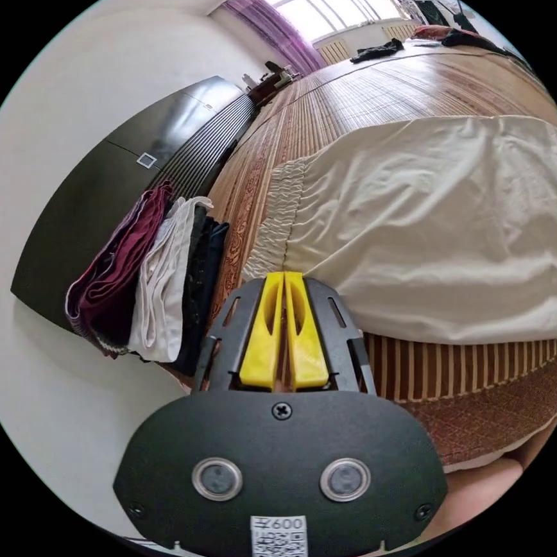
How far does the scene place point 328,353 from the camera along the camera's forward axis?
71mm

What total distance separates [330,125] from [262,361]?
0.575 m

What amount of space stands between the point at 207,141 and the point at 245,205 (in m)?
1.019

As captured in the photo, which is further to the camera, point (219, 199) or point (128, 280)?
point (219, 199)

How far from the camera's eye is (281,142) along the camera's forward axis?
50.9cm

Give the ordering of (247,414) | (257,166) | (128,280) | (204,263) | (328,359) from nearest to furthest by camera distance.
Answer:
(247,414) < (328,359) < (128,280) < (204,263) < (257,166)

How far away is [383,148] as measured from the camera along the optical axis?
0.629 ft

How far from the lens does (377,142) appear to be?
0.194 meters

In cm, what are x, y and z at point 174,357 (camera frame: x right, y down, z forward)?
(-16.3, 12.4, 24.2)

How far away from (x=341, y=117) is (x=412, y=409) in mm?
626

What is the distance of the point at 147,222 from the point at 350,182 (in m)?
0.367

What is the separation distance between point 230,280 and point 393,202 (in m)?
0.310

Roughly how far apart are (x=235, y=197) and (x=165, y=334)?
46.3 cm

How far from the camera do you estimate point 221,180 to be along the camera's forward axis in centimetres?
85.7

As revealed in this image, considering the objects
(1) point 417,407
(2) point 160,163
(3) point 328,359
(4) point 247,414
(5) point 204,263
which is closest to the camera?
(4) point 247,414

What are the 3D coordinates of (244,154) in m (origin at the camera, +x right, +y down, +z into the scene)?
(-0.159, -0.574, 0.725)

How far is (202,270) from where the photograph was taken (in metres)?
0.373

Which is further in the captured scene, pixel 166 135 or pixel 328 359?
pixel 166 135

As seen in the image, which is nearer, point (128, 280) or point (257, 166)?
point (128, 280)

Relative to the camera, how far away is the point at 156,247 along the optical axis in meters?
0.288

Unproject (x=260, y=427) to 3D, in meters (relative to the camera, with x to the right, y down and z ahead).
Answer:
(-0.005, 0.043, 0.043)

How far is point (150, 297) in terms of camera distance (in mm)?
246

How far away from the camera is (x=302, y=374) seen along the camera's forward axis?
2.53 inches
